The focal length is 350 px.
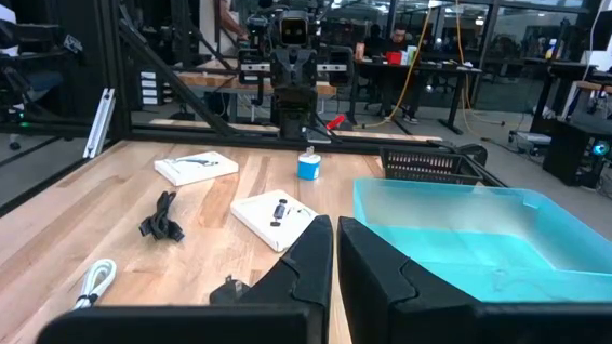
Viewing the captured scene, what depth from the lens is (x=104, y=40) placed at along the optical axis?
668mm

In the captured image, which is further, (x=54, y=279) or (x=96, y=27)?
(x=96, y=27)

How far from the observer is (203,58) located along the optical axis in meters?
2.07

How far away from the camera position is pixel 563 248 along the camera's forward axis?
0.42 metres

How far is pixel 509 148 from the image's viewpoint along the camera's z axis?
372.3cm

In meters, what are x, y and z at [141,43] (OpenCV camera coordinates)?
(-0.321, -0.249, 0.688)

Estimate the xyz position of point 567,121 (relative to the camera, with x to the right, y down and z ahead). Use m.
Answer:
(2.298, -0.441, 3.076)

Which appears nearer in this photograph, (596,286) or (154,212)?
(596,286)

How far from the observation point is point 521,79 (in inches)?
170.61

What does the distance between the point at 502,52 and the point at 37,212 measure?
4847 mm

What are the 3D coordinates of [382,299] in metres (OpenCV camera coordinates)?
(0.013, 0.022, 0.062)

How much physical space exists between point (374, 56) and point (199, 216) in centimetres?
360.0

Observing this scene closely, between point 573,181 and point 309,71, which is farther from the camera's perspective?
point 573,181

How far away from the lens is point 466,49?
162.14 inches

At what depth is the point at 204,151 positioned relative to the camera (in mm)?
711

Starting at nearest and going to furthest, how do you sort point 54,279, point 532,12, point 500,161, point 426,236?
1. point 54,279
2. point 426,236
3. point 500,161
4. point 532,12

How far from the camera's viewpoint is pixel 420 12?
4057mm

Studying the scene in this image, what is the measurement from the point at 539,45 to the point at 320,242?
4.54 m

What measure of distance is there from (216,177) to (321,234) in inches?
21.04

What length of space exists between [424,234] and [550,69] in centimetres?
382.9

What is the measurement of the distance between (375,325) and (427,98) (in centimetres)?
476.1

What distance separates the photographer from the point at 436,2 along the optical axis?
3988 millimetres

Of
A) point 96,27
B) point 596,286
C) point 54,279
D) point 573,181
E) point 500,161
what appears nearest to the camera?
point 596,286
